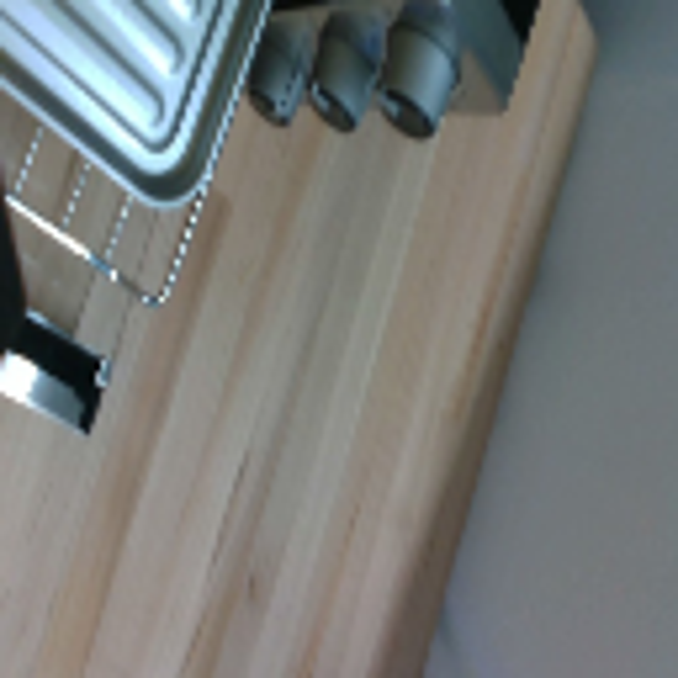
The point at (108,315) is at a depth of 41.9 centimetres.
From the lens, the point at (135,161) is about 31.7 centimetres away.
Between the point at (145,648) and the point at (564,288), the one more in the foreground is the point at (145,648).
Judging by eye, the point at (389,225) is 56.0 centimetres from the camera.
Between the point at (177,648) and the point at (537,161), the more distant from the lens is the point at (537,161).
